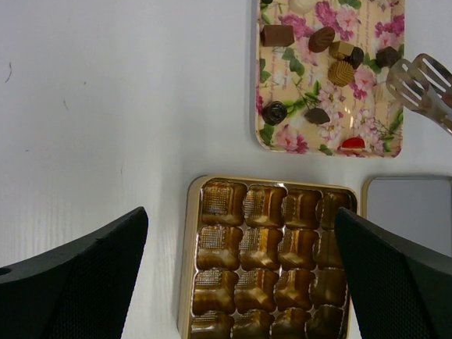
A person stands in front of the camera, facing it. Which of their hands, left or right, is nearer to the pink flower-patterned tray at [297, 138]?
left
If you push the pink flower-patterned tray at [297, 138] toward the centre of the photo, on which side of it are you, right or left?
right
